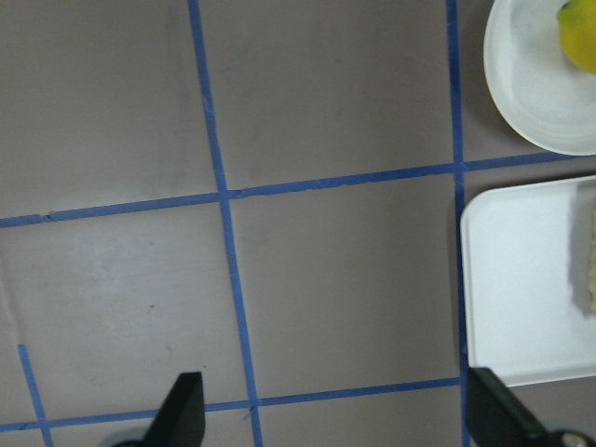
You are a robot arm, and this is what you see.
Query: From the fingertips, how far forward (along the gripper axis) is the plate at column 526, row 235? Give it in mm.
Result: 293
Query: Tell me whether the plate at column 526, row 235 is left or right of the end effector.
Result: right
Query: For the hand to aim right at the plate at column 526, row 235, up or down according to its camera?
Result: up
